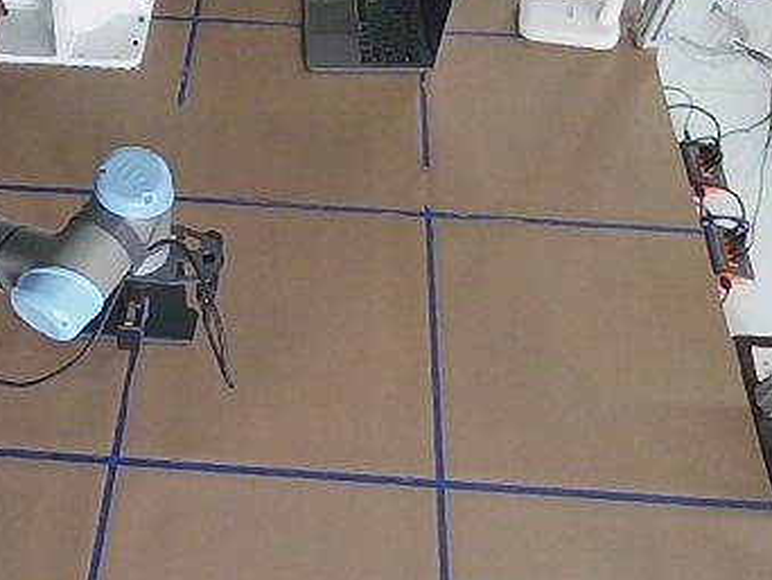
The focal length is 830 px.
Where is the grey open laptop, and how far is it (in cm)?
(375, 14), 147.4 cm
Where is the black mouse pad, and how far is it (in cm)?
(145, 312), 99.3 cm
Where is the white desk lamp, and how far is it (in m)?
(556, 16), 1.454 m
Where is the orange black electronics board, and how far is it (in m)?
(725, 242), 1.290 m
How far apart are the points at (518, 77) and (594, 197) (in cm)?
26.2
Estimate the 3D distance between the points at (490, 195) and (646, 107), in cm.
33.4
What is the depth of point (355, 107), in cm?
135.8
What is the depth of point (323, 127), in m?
1.336
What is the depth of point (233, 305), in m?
1.146
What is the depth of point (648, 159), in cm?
130.2
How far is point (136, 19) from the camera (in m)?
1.458
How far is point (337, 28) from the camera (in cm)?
145.5
